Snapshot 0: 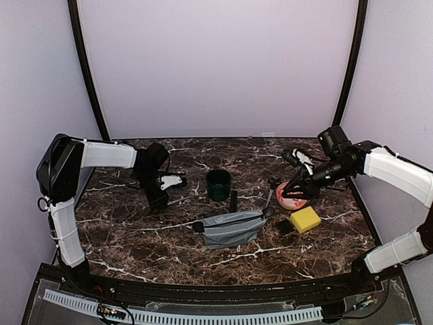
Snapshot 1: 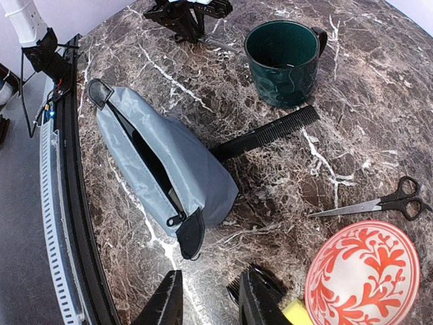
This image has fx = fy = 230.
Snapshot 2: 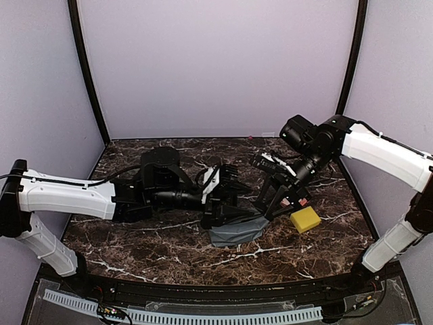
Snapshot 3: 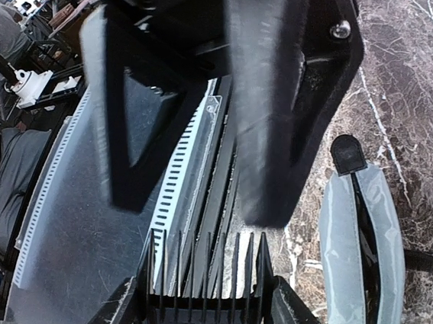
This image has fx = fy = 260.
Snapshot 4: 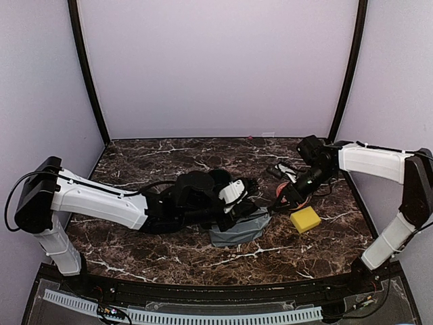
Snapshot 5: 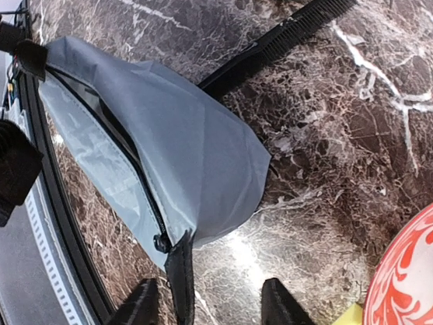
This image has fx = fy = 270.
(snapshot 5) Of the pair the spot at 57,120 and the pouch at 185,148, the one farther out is the spot at 57,120.
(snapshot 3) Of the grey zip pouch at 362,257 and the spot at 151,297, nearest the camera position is the spot at 151,297.
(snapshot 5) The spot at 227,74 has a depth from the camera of 207 millimeters.
